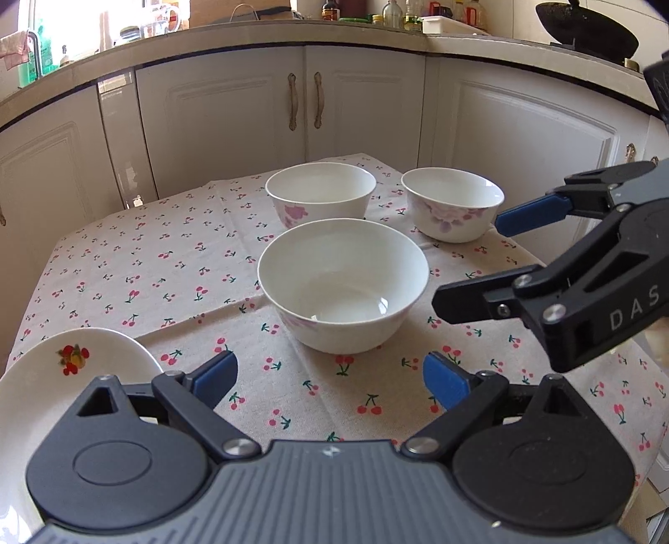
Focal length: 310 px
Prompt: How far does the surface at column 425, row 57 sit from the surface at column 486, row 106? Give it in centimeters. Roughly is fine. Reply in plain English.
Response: I'd say 26 cm.

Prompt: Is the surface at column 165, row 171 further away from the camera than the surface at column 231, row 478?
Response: Yep

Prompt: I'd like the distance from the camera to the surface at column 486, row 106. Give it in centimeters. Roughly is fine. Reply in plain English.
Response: 62 cm.

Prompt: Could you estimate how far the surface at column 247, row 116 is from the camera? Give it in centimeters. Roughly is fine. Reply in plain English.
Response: 62 cm.

